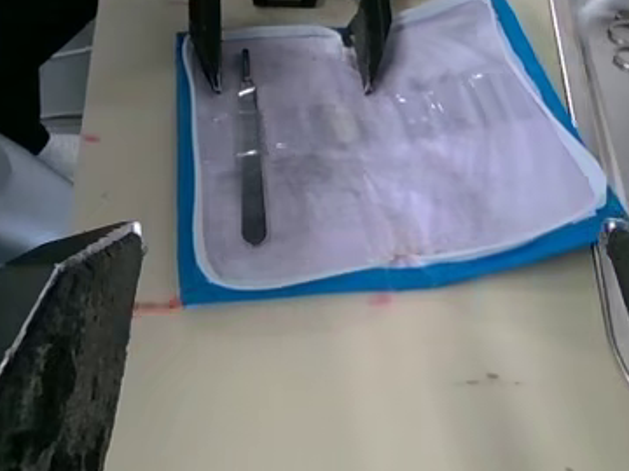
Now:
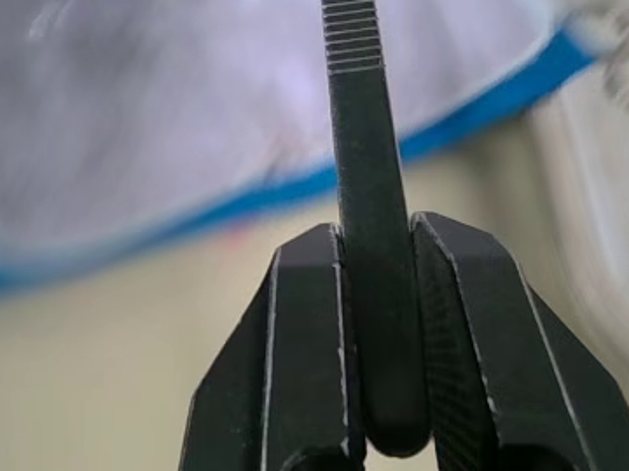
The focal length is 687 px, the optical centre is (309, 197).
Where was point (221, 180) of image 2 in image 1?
[365, 259]
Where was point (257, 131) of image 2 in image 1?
[393, 232]
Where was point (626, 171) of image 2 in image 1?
out of view
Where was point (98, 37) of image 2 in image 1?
[298, 160]
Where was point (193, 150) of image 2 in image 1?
[349, 237]
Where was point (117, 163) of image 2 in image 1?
[300, 238]
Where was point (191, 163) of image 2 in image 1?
[347, 245]
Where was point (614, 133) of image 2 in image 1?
out of view
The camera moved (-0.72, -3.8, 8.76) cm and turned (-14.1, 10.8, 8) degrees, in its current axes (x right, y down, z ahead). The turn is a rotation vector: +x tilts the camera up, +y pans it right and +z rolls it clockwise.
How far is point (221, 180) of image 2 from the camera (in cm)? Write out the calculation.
Same point in image 1: (365, 259)
Lens distortion: small
Without the rotation = (365, 259) rotated by (14.1, -10.8, -8) degrees = (231, 90)
Disparity in y = 90 - 180 = -90 px
Pixels from centre = 90 - 197 = -107 px
Depth = (focal length * move down - pixels from centre * move ahead) / disparity = (687 * (-3.8) - (-107) * 8.76) / (-90) = (-2610.6 - (-937.32)) / (-90) = -1673.28 / (-90) = 18.6 cm
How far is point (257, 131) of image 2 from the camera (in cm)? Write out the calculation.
Same point in image 1: (393, 232)
Lens distortion: small
Without the rotation = (393, 232) rotated by (14.1, -10.8, -8) degrees = (255, 58)
Disparity in y = 58 - 131 = -73 px
Pixels from centre = 58 - 197 = -139 px
Depth = (focal length * move down - pixels from centre * move ahead) / disparity = (687 * (-3.8) - (-139) * 8.76) / (-73) = (-2610.6 - (-1217.64)) / (-73) = -1392.96 / (-73) = 19.1 cm
